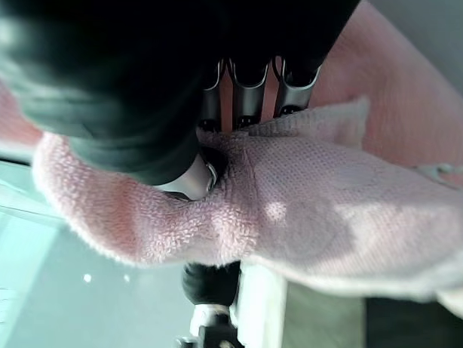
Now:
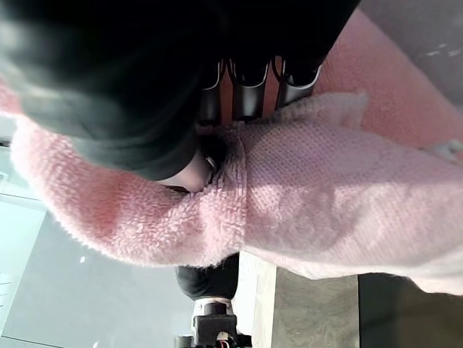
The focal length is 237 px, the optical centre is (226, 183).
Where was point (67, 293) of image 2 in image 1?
[71, 310]
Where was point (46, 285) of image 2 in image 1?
[50, 302]
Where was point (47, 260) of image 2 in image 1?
[53, 276]
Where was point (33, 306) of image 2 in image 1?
[36, 323]
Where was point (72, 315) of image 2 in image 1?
[75, 334]
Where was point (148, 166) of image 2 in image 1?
on the gripper
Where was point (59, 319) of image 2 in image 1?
[62, 337]
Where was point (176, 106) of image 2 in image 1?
on the gripper
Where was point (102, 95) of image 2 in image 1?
on the gripper
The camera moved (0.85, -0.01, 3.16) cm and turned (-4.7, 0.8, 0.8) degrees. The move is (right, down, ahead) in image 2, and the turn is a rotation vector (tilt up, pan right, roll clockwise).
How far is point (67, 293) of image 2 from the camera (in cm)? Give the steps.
Match in image 1: (71, 310)
Lens distortion: small
Without the rotation = (71, 310) rotated by (4.7, -0.8, -0.8) degrees = (74, 289)
Disparity in x = 74 - 67 = 7 px, too small to triangulate
Depth by eye ≈ 101.7 cm
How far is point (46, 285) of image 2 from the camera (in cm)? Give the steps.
Match in image 1: (50, 302)
Lens distortion: small
Without the rotation = (50, 302) rotated by (4.7, -0.8, -0.8) degrees = (53, 282)
Disparity in x = 53 - 46 = 7 px, too small to triangulate
Depth by eye ≈ 101.4 cm
